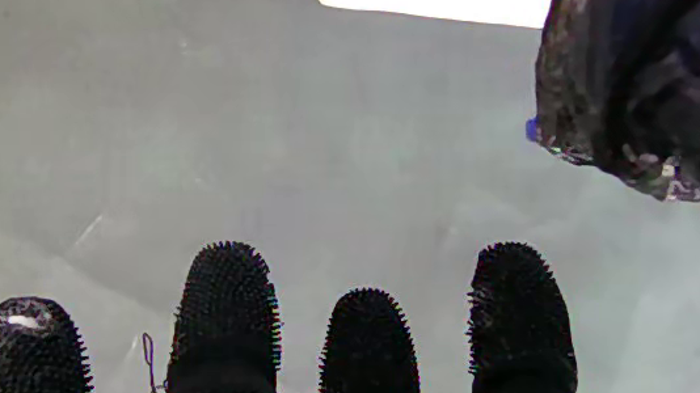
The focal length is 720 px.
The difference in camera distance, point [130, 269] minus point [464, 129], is -13.2 centimetres.
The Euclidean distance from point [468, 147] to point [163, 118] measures 25.2 centimetres.
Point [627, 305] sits 65.6 centimetres from the camera.
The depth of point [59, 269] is 44.3 centimetres.
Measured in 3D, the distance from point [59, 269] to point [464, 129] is 32.8 centimetres.
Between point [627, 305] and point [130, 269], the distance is 44.6 centimetres.
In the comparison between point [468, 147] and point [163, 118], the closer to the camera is point [163, 118].
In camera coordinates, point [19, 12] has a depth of 43.5 centimetres.
